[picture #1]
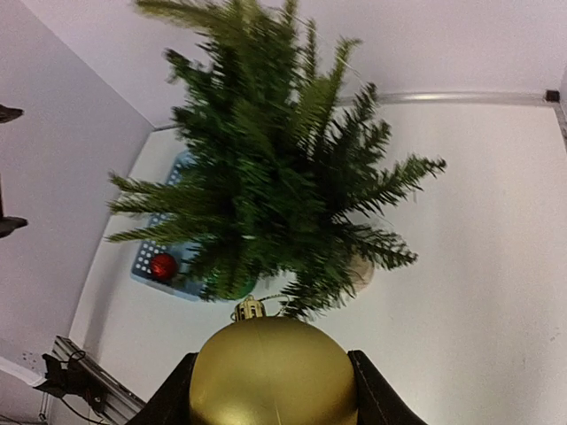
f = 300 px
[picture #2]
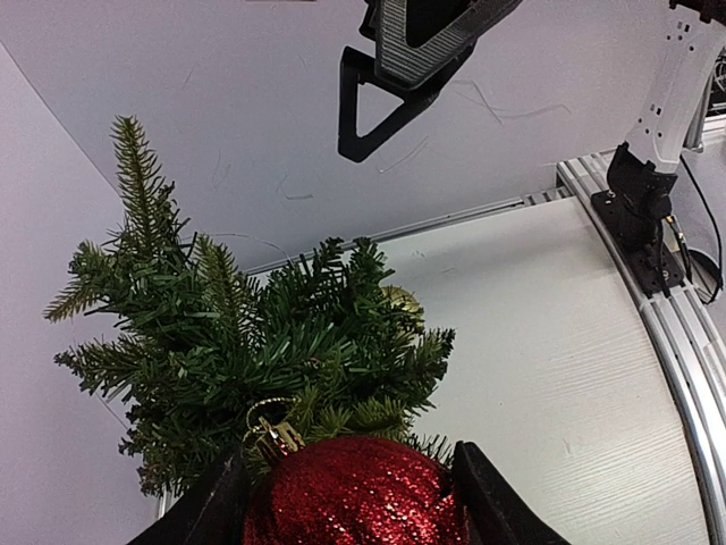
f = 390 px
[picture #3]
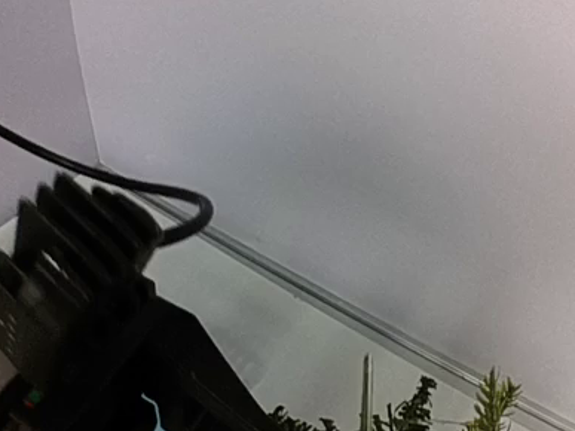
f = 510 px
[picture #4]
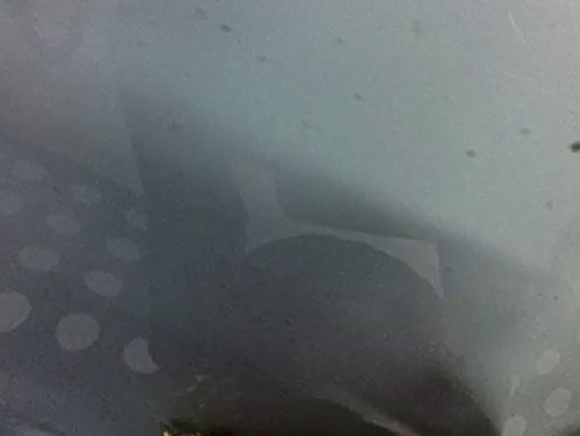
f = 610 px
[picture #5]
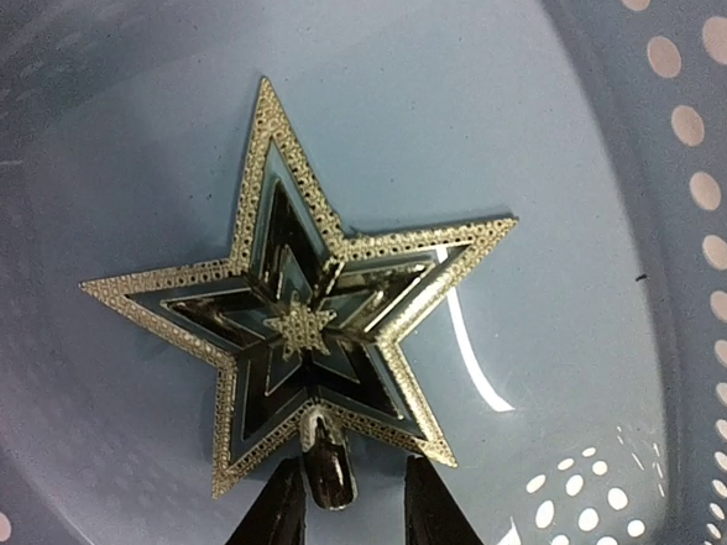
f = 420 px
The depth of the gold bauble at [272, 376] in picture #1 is 7 cm.
